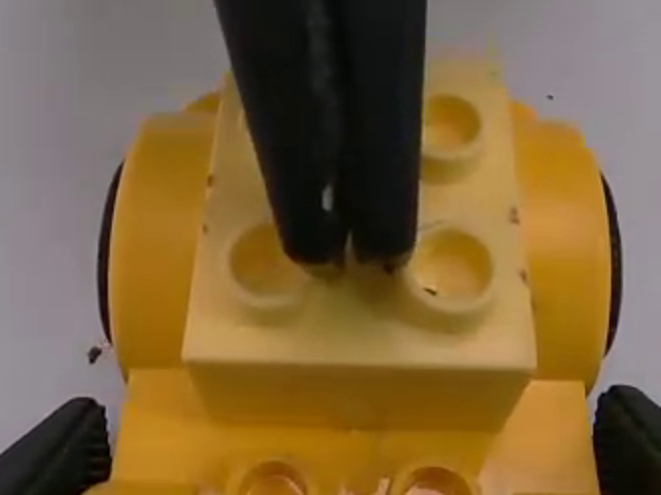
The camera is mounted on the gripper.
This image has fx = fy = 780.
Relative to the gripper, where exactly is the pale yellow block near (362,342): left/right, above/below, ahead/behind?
Right by 0.0 inches; up by 1.1 inches; back by 0.6 inches.
